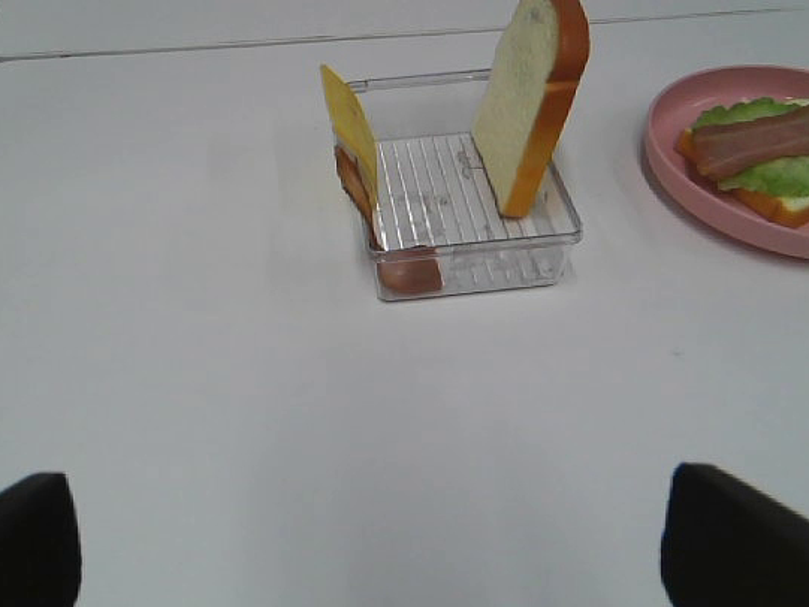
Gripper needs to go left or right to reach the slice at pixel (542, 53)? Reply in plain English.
Should be right.

